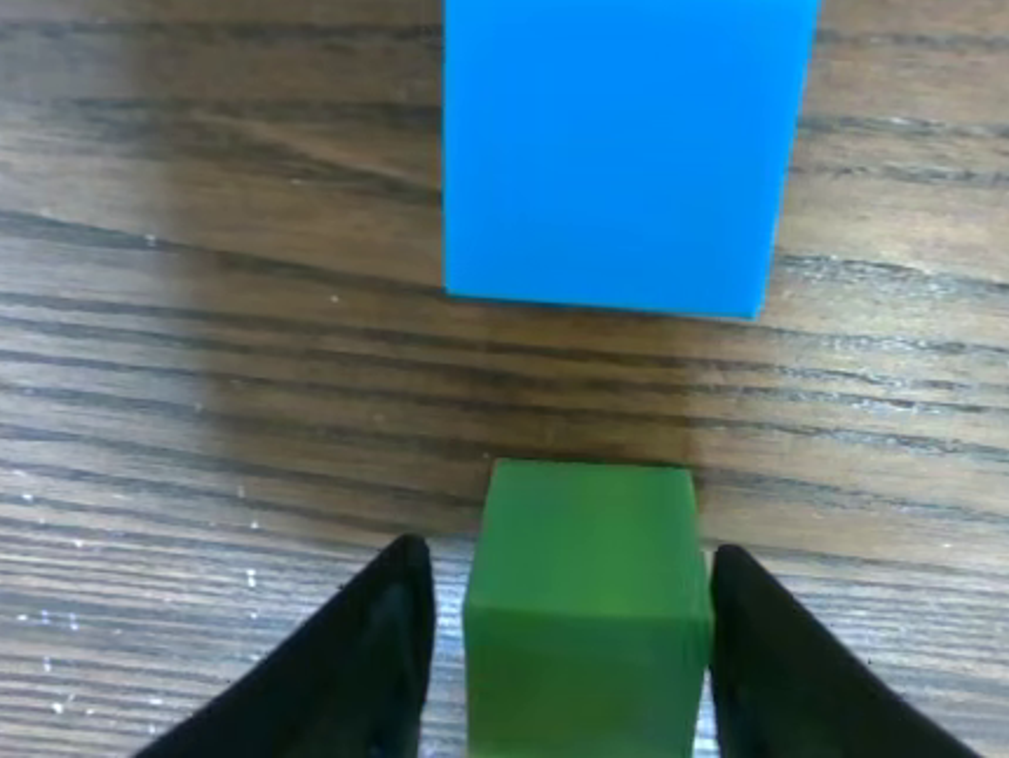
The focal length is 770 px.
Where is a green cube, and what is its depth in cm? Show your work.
Location: (585, 594)
Endpoints: (463, 608), (712, 608)
Size in pixels = 712 - 463 = 249 px
True size ~ 2.6 cm
Depth = focal length * true size / size in pixels = 770 * 2.6 / 249 = 8.0 cm
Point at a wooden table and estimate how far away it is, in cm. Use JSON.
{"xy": [52, 383], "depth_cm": 9.8}
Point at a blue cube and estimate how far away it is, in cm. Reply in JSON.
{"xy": [622, 130], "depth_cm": 5.7}
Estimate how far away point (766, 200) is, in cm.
5.8
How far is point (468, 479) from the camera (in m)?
0.103
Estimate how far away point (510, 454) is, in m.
0.101
